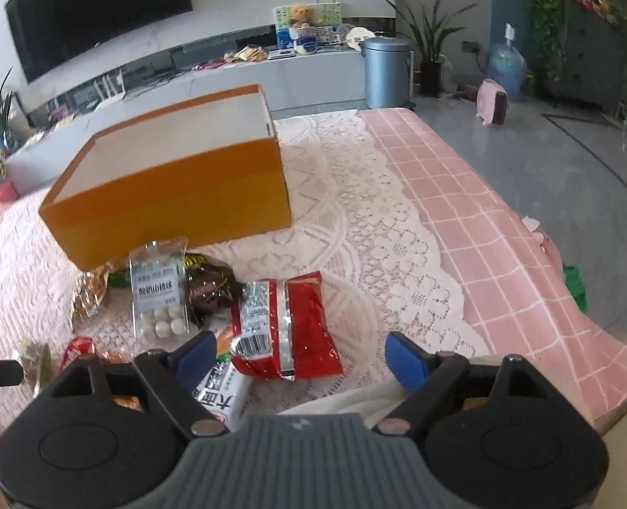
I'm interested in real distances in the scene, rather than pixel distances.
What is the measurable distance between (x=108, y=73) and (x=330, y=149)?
6.103 ft

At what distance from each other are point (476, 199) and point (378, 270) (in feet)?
0.631

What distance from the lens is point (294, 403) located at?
0.759 ft

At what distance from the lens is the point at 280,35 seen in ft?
5.047

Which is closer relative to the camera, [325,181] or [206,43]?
[325,181]

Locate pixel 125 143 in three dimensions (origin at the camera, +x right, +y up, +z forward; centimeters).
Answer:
(-30.8, 18.5, 43.4)

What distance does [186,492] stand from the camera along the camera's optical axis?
1.49 inches

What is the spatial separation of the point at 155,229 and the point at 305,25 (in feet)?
5.547

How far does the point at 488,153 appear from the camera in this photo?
1.255 meters

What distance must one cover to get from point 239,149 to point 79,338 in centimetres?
26.4

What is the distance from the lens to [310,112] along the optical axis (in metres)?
1.602

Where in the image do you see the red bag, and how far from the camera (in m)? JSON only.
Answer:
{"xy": [286, 327], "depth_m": 0.240}

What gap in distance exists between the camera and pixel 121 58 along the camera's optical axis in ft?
4.569

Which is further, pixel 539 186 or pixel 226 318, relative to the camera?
pixel 539 186

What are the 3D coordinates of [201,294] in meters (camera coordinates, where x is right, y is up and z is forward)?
(-0.102, -0.036, 0.274)

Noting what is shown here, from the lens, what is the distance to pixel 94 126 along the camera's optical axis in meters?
1.435

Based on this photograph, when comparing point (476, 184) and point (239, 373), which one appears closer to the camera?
point (239, 373)

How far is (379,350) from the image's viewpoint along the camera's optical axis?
258mm
